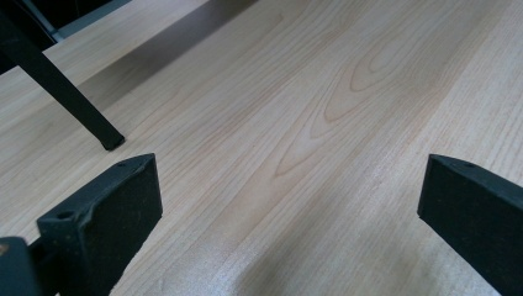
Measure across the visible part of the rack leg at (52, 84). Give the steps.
Real size ≈ 2.1 cm
Opposite edges: (47, 90), (63, 74)
Apparent size = √((63 − 47)² + (90 − 74)²) = 23 px
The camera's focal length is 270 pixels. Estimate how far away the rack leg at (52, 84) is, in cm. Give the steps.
Distance = focal length × real size ÷ apparent size = 270 × 2.1 ÷ 23 = 24.7 cm
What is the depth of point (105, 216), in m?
0.068
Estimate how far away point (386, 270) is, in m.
0.163
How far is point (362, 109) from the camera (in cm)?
25.4
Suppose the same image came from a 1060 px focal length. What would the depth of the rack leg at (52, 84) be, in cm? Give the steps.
Distance = focal length × real size ÷ apparent size = 1060 × 2.1 ÷ 23 = 96.8 cm
